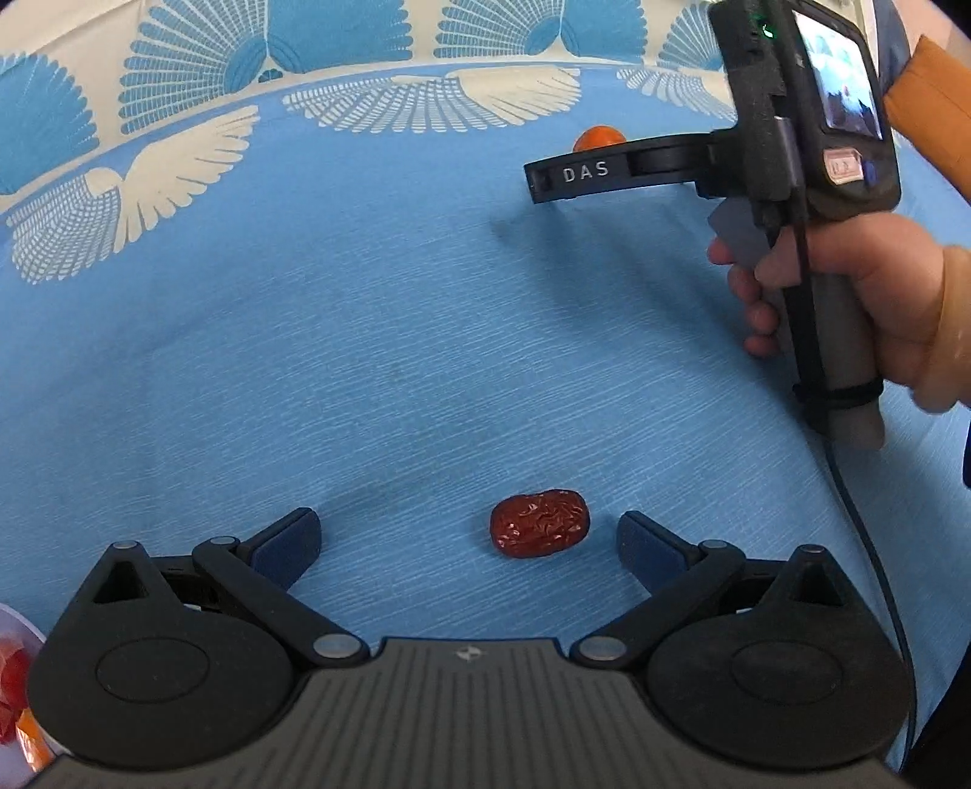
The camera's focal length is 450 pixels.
- How long is the wrinkled red date located at <537, 524> at its longest point (mm)?
- 31 mm
- Camera-to-wrinkled red date located at <537, 524> range (mm)?
- 131 mm
